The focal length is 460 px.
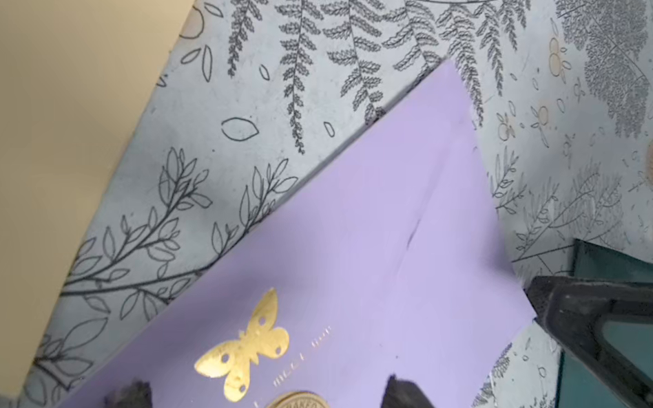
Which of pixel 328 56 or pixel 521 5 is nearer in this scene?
pixel 328 56

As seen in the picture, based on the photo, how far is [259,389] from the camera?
12.2cm

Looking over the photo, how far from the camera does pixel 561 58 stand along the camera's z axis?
0.226 meters

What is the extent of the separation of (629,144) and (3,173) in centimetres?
31.8

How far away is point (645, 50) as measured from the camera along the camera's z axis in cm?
30.2

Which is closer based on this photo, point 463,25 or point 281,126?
point 281,126

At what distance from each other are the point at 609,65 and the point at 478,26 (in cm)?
12.9

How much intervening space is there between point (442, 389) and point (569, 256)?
110 mm

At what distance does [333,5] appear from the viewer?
12.6 centimetres

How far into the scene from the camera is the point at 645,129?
0.311m

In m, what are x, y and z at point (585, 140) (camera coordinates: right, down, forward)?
(0.125, -0.032, 0.250)

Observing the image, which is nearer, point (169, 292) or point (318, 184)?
point (169, 292)

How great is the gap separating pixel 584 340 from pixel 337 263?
3.45 inches

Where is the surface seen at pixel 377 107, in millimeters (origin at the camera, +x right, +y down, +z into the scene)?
(15, -28, 142)

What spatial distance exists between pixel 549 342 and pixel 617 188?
102 millimetres

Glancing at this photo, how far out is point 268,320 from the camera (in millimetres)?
121

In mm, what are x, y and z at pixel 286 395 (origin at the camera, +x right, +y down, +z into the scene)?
(-12, 46, 128)

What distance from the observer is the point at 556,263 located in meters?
0.238

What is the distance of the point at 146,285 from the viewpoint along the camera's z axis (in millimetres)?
97

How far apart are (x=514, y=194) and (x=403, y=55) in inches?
3.39

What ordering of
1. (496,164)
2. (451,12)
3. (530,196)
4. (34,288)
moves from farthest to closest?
(530,196)
(496,164)
(451,12)
(34,288)

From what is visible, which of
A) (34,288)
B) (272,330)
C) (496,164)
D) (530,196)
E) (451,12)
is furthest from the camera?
(530,196)

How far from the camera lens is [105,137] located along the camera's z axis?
87 mm
